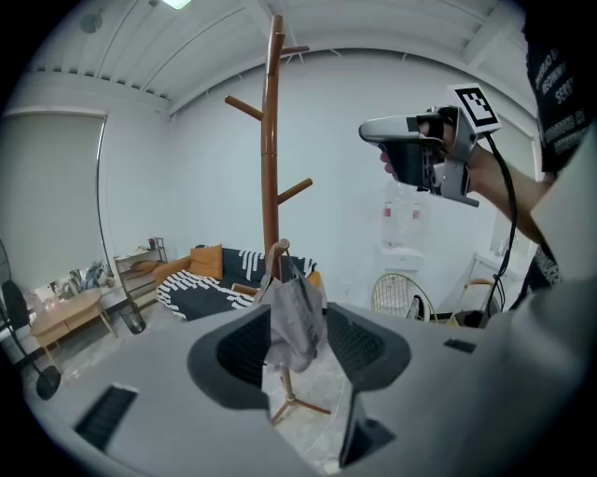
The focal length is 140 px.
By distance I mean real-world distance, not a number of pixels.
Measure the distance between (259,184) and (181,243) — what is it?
4.894ft

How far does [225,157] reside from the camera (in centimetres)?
132.6

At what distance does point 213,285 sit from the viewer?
47.87 inches

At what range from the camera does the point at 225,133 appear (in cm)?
127.2

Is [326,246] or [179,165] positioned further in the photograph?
[179,165]

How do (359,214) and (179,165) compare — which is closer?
(359,214)

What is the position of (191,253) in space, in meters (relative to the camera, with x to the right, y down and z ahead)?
(-1.315, 0.191, 1.471)

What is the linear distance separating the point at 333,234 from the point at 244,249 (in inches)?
36.51

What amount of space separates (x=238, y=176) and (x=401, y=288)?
1.771 metres

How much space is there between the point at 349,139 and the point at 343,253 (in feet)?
3.253

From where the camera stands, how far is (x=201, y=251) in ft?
4.809

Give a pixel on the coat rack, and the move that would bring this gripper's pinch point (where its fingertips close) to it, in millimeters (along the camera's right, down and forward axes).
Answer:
(271,141), offset (-62, -244, 130)

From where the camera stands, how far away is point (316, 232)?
47.96 inches

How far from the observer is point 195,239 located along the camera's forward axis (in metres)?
1.605

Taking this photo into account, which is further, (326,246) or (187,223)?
(187,223)

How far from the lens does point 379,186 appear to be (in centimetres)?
101.5

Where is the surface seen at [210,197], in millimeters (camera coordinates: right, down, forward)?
(-1039, -483, 1449)

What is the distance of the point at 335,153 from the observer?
106.3cm
